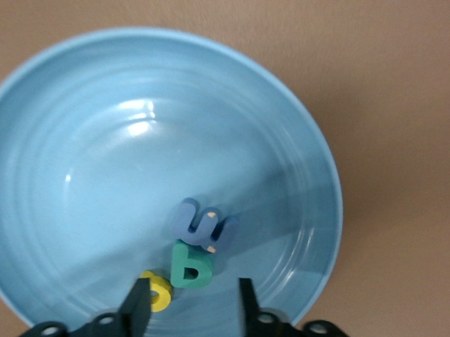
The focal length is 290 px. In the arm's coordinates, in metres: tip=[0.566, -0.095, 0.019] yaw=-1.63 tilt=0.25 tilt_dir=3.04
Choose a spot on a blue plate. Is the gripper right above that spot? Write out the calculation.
Blue plate: at (123, 123)
Going straight down, the gripper lands at: (195, 276)
Gap right in the image ≈ -0.037 m
Gap up in the image ≈ 0.092 m
Image right, in the arm's axes = (cos(yaw), sin(yaw)) = (cos(-1.63), sin(-1.63)) = (-0.059, -0.998)
Image up, in the arm's axes = (-sin(yaw), cos(yaw)) = (0.998, -0.059)
Move = gap right × image right + gap up × image up = -0.037 × (-0.059, -0.998) + 0.092 × (0.998, -0.059) = (0.094, 0.031) m
New position = tip + move = (0.566, -0.095) + (0.094, 0.031) = (0.660, -0.064) m
Length of the move = √(0.094² + 0.031²) = 0.099 m
Lined up (within 0.02 m)? 0.099 ≥ 0.02, so no
